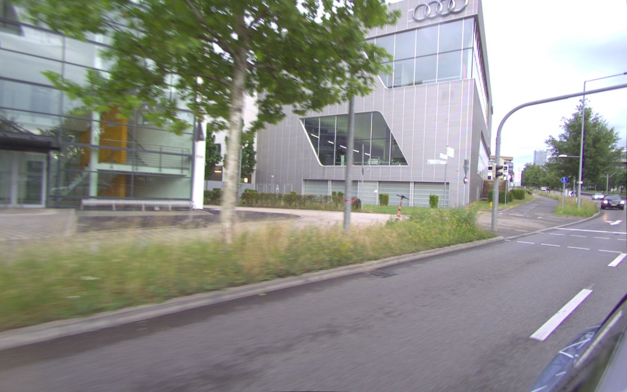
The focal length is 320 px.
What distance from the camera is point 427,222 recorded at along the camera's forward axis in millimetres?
10360

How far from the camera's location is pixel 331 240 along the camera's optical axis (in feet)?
22.7

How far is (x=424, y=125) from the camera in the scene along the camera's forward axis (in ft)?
121

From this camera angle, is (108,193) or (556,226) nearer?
(108,193)

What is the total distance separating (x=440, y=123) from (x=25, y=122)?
115 ft

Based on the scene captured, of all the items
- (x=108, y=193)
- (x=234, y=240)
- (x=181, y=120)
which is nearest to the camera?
(x=234, y=240)

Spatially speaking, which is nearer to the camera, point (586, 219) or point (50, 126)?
point (50, 126)

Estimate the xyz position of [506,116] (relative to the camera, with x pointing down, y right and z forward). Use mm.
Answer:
(-3024, 8243, 13509)

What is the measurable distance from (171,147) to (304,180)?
27.7 m

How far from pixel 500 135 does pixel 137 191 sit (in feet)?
64.0

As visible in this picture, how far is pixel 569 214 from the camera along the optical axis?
25.1 meters

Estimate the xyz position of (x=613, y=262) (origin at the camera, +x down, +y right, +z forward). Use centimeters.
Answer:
(159, 719, 766)

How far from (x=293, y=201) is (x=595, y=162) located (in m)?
29.1

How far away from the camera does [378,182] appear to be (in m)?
39.6

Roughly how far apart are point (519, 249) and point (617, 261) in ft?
6.98

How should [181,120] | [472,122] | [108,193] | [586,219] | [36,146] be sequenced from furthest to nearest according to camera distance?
[472,122]
[586,219]
[108,193]
[36,146]
[181,120]

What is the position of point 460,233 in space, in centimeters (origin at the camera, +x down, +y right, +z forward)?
(122, 463, 994)

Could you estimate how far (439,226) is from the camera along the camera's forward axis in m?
9.99

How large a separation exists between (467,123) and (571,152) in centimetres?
964

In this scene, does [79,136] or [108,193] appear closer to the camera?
[108,193]

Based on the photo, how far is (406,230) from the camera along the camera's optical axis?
9911mm

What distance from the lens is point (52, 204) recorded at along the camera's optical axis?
14296 mm

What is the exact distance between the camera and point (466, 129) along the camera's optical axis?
34.5 metres
